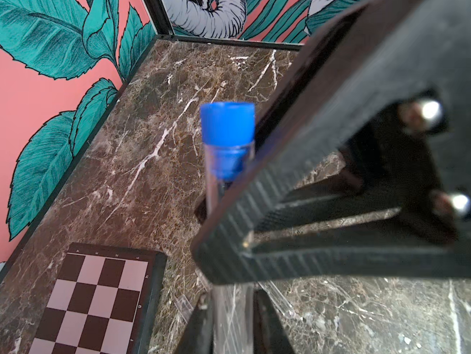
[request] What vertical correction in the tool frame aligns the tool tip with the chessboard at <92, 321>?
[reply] In the gripper's own frame, the chessboard at <92, 321>'s up/down displacement from the approach line is 0.211 m down.
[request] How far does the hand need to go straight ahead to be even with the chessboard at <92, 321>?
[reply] The fingertips would draw level with the chessboard at <92, 321> after a forward move of 0.123 m.
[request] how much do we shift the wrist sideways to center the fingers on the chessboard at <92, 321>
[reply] In the left-right direction, the chessboard at <92, 321> is displaced from the claw by 0.170 m to the left.
